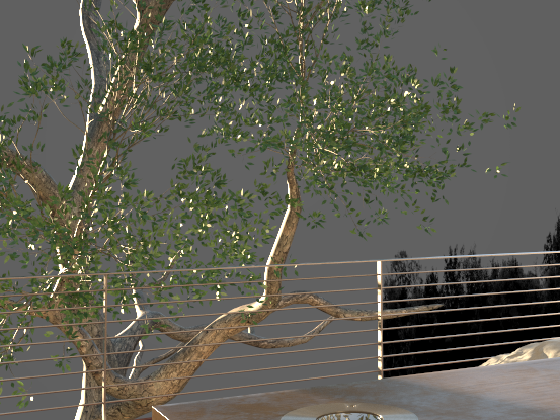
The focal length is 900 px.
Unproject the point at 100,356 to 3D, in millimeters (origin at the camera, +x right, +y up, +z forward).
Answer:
(-2139, -1747, 11260)

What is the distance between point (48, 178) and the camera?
1264 centimetres

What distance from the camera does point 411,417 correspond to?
3.05ft

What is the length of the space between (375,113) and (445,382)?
6.89 metres

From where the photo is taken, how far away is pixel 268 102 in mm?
9021

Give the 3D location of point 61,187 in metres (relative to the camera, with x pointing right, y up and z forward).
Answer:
(-1.65, 0.18, 6.99)

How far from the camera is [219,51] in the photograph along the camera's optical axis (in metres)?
8.21

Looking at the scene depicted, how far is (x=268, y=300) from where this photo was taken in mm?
11343

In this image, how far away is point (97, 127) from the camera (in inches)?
511

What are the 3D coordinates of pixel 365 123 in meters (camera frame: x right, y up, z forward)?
(0.79, 0.80, 8.22)

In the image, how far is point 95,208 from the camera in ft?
27.9

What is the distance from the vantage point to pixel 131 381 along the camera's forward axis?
38.5 ft

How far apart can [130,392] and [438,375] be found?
10.9 m

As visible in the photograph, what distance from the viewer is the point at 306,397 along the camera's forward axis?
1033mm
